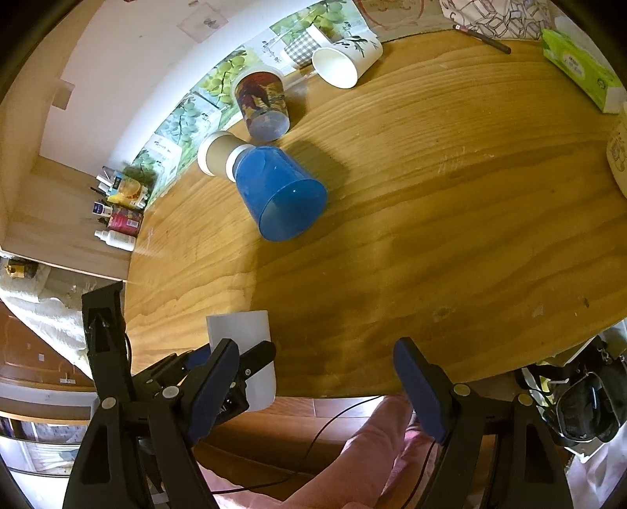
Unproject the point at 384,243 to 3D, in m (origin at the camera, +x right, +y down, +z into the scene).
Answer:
(0.057, -0.028, 0.199)

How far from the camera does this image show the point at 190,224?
0.369m

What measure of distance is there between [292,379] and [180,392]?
161 mm

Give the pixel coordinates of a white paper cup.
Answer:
[347, 59]

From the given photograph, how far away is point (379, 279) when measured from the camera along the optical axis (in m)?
0.196

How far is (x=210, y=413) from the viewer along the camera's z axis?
0.076 m

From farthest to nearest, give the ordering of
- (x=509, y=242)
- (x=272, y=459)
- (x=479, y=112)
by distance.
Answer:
1. (x=272, y=459)
2. (x=479, y=112)
3. (x=509, y=242)

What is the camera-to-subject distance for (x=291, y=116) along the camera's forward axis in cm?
29.7

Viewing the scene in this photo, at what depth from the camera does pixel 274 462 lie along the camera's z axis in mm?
1014

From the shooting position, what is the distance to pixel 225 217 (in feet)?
1.044

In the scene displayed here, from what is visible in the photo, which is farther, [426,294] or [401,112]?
[401,112]

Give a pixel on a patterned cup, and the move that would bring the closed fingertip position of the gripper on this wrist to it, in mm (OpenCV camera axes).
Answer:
[263, 104], offset (-70, -257, 118)

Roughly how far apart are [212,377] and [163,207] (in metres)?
0.531

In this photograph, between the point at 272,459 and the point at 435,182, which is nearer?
the point at 435,182

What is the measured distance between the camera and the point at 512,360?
0.129 m

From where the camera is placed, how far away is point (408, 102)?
0.684ft

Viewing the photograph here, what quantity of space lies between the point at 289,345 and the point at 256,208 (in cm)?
13.2

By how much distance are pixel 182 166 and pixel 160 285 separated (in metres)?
0.283

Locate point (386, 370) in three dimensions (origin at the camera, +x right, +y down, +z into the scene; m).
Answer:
(0.056, 0.076, 0.178)
